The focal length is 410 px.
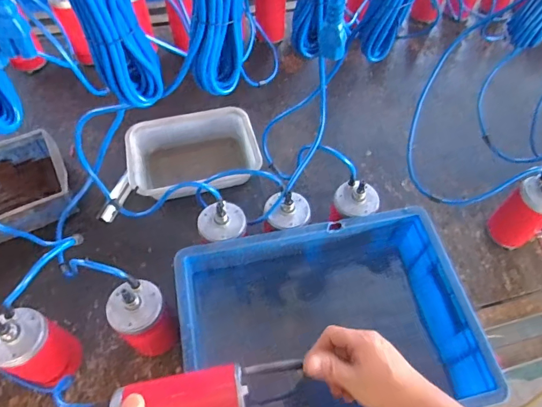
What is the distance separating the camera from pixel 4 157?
82.6cm

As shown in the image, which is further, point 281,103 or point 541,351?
point 281,103

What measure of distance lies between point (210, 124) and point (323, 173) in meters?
0.26

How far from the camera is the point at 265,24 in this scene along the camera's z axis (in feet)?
3.25

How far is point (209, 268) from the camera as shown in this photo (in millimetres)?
652

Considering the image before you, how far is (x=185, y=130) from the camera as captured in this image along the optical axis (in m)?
0.88

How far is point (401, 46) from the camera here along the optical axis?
108.3 cm

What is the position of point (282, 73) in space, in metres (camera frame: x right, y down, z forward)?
(0.029, -0.322, 1.014)

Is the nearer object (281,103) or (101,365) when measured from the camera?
(101,365)

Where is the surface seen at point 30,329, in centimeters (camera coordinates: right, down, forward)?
(-30.8, 16.2, 54.3)

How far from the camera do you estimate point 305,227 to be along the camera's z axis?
25.20 inches

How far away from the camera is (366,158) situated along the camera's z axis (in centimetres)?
87.8

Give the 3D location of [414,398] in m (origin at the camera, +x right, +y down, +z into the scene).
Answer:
(0.148, 0.199, 0.414)

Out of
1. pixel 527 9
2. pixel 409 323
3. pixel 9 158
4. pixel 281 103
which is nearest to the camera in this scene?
pixel 527 9

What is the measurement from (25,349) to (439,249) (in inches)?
22.96

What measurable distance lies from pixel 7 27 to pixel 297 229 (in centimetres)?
43.6

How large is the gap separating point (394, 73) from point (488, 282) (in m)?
0.57

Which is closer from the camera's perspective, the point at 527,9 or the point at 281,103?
the point at 527,9

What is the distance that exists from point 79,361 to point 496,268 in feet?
2.41

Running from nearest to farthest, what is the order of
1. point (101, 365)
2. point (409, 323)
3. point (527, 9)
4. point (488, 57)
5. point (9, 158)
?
point (527, 9)
point (101, 365)
point (409, 323)
point (9, 158)
point (488, 57)

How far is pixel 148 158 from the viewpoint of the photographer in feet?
2.82

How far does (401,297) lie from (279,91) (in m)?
0.55

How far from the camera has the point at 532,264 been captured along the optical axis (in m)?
0.75
